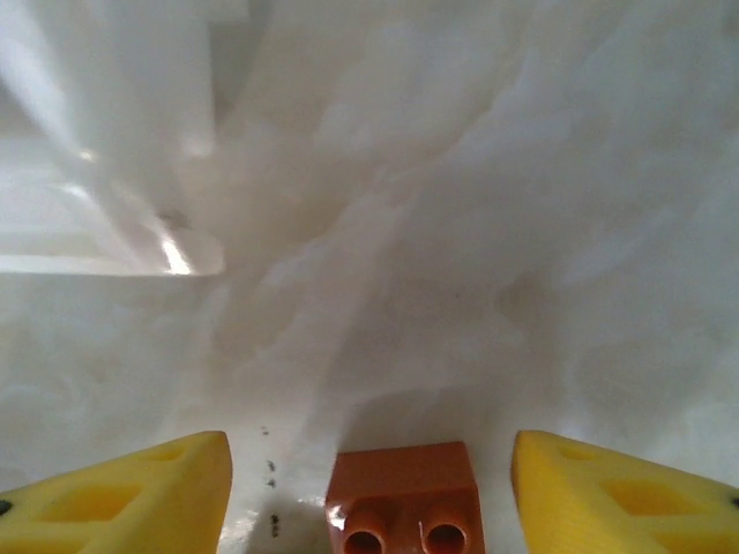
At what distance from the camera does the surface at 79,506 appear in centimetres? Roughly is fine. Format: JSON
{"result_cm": 7}
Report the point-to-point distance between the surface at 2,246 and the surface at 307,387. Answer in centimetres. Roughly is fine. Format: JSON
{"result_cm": 7}
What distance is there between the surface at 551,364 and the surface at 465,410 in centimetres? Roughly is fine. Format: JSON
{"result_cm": 2}
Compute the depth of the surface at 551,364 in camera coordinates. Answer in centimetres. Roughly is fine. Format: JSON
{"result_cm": 11}
